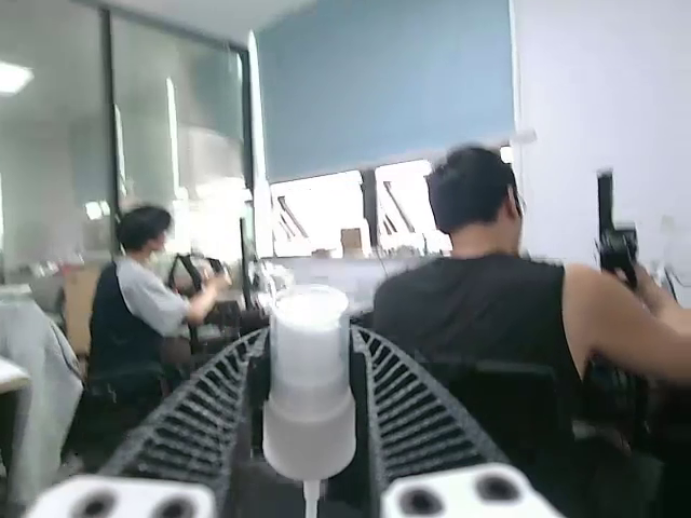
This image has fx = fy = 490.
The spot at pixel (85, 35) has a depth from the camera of 308 centimeters.
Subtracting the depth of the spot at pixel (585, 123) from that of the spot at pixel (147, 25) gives 131 centimeters.
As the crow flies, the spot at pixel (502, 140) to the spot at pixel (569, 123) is 30 centimeters.
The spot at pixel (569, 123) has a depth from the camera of 205 centimeters.
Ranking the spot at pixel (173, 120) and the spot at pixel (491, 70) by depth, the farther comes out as the spot at pixel (173, 120).
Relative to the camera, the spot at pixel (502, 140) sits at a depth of 226 centimeters.
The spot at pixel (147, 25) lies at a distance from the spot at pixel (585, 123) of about 283 centimeters.
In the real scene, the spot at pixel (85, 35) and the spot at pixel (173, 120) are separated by 70 centimeters, point to point.
